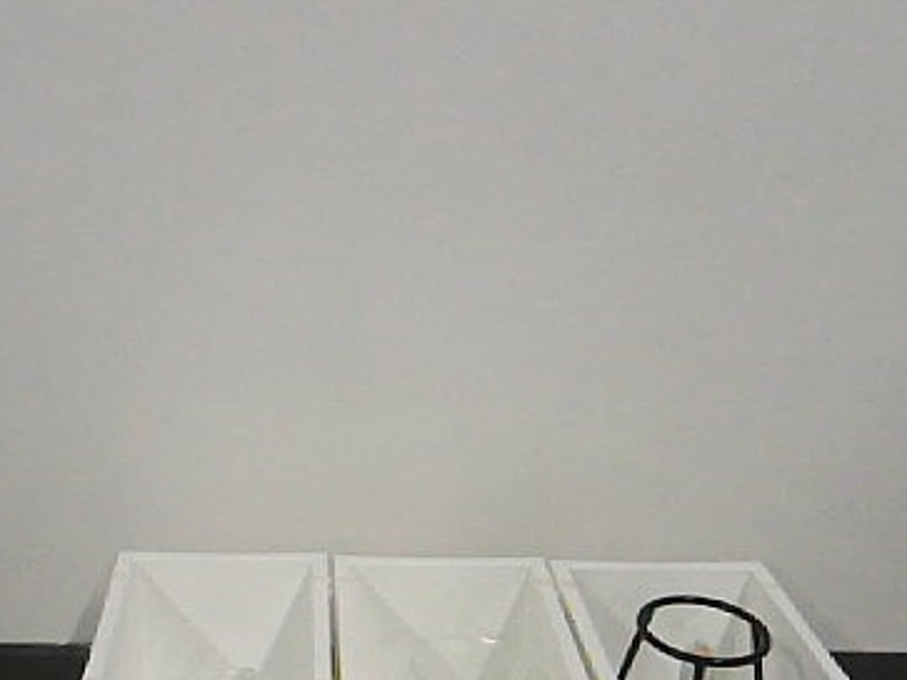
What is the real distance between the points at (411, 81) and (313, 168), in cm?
8.6
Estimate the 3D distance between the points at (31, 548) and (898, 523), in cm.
67.6
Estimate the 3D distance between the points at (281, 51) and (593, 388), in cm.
32.5
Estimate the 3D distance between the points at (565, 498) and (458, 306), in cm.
17.4
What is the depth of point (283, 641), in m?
0.92
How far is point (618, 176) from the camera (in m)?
0.85
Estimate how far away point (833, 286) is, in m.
0.88
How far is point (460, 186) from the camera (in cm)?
85.1
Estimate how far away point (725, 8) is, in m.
0.81
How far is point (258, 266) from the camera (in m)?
0.88
